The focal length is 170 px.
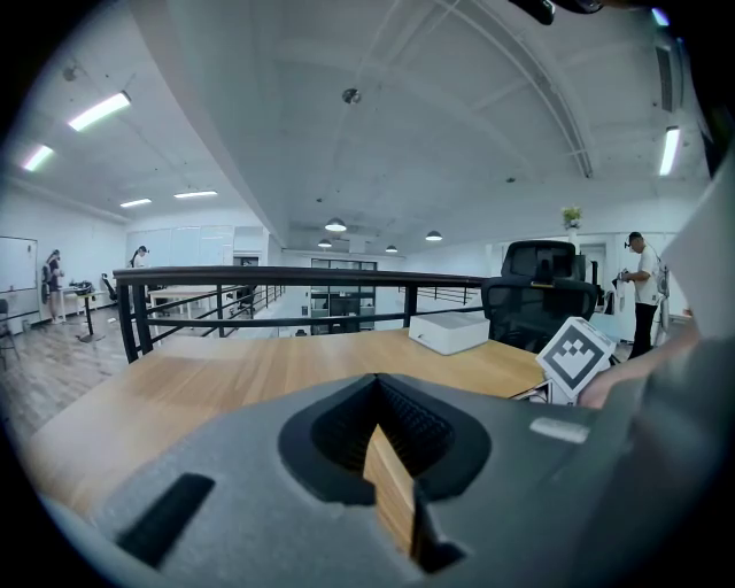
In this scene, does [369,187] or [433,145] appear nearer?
[433,145]

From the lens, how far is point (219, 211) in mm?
3626

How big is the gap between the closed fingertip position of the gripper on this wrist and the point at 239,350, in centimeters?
55.5

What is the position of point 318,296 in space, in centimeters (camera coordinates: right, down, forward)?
(-246.6, 30.2, 756.0)

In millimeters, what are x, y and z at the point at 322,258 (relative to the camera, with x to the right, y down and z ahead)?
(-2080, -1263, 6774)

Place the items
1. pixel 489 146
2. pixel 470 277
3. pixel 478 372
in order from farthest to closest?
pixel 489 146 > pixel 470 277 > pixel 478 372

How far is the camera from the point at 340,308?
790.2cm

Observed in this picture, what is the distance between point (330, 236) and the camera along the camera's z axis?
21.560ft

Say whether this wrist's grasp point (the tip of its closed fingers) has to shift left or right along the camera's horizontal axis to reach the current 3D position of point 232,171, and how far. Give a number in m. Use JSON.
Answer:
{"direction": "left", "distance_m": 1.636}

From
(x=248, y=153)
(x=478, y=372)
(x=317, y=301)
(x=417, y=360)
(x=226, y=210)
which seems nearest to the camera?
(x=478, y=372)

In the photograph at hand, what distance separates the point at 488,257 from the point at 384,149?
429.6 cm

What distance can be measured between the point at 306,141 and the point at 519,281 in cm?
374.4

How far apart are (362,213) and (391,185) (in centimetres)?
175.0

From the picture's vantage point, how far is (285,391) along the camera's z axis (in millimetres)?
305

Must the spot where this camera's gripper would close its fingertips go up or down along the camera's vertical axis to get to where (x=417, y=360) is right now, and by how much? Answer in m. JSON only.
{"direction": "down", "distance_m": 0.151}

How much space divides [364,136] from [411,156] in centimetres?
108.4

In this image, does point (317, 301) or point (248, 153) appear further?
point (317, 301)

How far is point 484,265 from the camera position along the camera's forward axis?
16.266 ft

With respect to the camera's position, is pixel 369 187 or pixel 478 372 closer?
pixel 478 372

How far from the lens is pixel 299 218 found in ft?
18.43

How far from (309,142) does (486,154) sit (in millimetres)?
3448

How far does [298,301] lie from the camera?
6835mm

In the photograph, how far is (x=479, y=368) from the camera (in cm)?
40.9

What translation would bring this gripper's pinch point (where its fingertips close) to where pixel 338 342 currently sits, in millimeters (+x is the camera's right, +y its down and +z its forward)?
(-133, 133, 479)

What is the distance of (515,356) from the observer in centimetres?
45.5

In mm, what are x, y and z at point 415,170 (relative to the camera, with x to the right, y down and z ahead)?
(946, -2741, 3451)

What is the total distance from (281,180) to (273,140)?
134.4cm
